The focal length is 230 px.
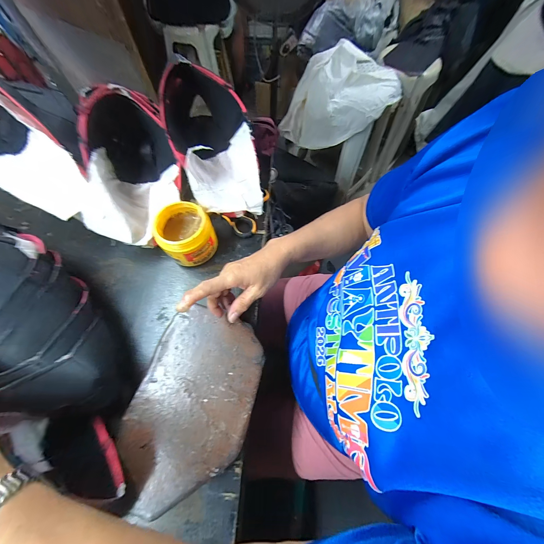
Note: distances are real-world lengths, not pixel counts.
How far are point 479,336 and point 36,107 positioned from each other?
2.181 ft

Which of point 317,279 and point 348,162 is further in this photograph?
point 348,162

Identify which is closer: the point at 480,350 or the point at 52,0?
the point at 480,350

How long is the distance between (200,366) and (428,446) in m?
0.300

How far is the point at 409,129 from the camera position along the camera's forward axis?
1.217 metres

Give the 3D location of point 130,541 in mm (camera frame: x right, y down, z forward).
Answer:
(-111, 212, 181)

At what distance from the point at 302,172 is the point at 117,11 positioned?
100.3 centimetres

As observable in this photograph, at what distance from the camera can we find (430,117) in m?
1.180

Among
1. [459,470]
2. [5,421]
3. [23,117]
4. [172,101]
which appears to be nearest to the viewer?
[459,470]

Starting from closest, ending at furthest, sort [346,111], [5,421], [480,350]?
[480,350]
[5,421]
[346,111]

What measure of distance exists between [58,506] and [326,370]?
26.4 centimetres

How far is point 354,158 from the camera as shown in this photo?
1.074 metres

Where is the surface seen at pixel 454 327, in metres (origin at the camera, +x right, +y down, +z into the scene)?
(0.140, 0.043, 0.177)

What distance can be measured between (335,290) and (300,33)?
4.297 feet

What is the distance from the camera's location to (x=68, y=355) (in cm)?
28.8

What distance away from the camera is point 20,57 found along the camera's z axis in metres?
1.348

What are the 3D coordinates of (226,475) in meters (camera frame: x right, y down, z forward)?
(-0.064, 0.284, 0.322)

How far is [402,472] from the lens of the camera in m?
0.163

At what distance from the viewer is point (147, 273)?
446 millimetres

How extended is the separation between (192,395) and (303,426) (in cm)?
23.9

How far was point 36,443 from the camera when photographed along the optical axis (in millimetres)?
292

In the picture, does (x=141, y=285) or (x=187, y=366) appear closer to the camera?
(x=187, y=366)

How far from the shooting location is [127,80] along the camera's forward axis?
4.023 ft
